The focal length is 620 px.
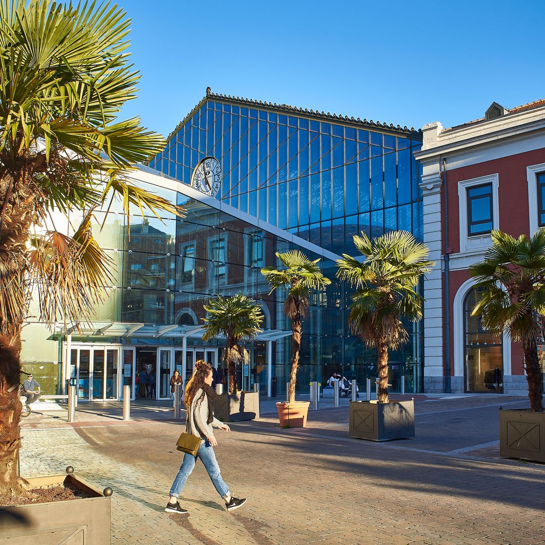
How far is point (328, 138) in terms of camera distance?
39.3 m

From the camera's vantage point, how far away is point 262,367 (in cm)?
3197

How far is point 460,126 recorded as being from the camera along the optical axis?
31625 mm

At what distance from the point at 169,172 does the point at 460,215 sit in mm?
30017

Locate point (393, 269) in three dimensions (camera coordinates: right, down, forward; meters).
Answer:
(2.95, -0.08, 15.02)

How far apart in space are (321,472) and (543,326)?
49.8ft

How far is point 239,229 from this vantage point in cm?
2984

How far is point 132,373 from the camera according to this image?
2773cm

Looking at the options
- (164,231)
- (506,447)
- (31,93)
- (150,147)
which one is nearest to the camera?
(31,93)

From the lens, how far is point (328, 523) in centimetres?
708

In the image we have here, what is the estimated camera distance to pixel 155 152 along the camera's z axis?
7.03 metres

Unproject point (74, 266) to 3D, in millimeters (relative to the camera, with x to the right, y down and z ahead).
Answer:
(-1926, -57, 5996)

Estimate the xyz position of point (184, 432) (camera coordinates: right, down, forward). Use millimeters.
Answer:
(-1117, 2027, 7805)

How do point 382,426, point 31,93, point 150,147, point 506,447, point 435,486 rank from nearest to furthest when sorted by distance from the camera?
1. point 31,93
2. point 150,147
3. point 435,486
4. point 506,447
5. point 382,426

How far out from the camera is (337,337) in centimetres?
3472

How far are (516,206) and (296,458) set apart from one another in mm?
21007

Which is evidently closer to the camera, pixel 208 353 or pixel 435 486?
pixel 435 486

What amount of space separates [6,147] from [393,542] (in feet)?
18.0

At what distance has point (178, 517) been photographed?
730 centimetres

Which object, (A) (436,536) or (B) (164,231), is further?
(B) (164,231)

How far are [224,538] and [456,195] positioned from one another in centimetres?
2696

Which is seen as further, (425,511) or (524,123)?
(524,123)

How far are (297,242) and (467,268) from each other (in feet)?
27.6
